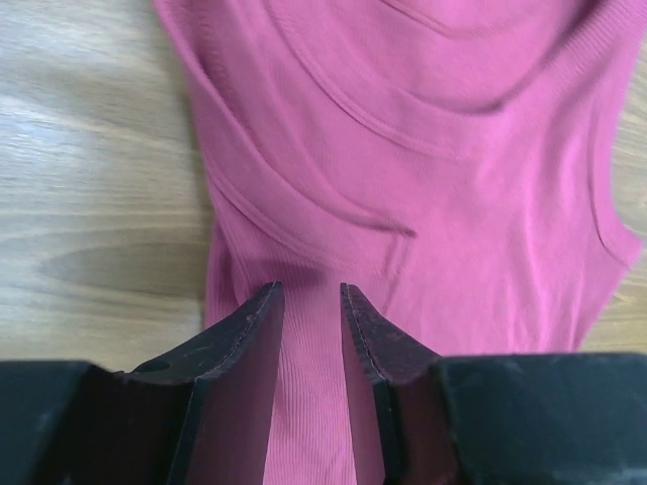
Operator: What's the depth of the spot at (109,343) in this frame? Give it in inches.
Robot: ~5.8 inches
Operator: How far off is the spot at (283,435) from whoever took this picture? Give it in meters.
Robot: ~0.186 meters
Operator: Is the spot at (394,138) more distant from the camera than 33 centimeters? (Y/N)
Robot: N
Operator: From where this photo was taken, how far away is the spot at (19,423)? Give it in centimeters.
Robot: ~3.1 centimeters
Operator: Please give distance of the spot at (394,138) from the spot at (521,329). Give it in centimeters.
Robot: ~15.0 centimeters
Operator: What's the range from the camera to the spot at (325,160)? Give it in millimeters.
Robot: ~162 millimeters
